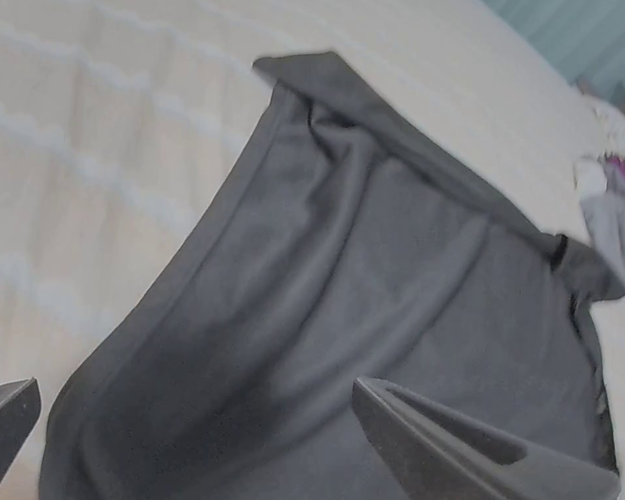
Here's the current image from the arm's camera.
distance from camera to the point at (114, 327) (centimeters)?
14.9 centimetres

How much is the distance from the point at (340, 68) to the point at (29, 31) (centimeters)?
27.5 centimetres

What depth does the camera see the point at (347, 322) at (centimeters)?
21.9 centimetres

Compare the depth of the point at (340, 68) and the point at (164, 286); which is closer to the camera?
The point at (164, 286)

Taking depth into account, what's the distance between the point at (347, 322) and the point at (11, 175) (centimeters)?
22.2 centimetres

